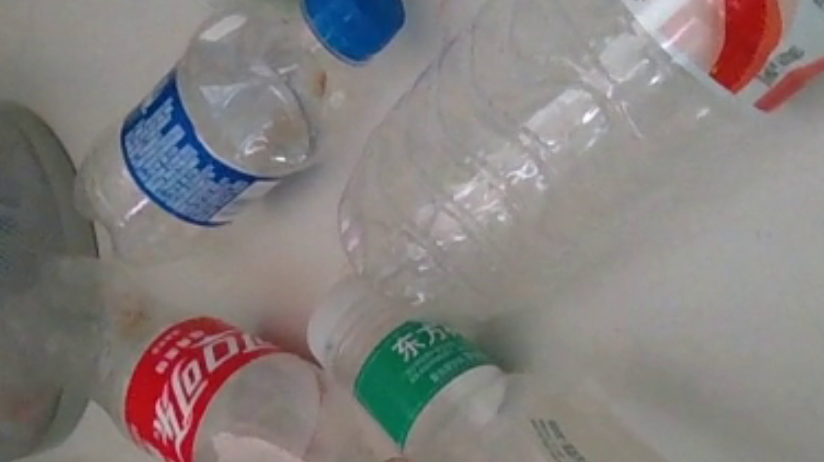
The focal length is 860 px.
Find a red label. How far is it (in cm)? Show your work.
Position in the image: (191, 360)
Opposite edges: (147, 449), (229, 325)
Size in pixels = √((229 - 147)² + (449 - 325)²) = 149 px
Real size ≈ 5.6 cm
Depth = focal length · real size / size in pixels = 860 · 5.6 / 149 = 32.3 cm
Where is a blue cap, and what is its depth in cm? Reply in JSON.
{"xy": [351, 5], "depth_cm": 26.7}
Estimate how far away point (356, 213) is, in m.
0.250
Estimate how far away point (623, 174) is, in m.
0.213
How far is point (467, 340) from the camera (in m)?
0.278
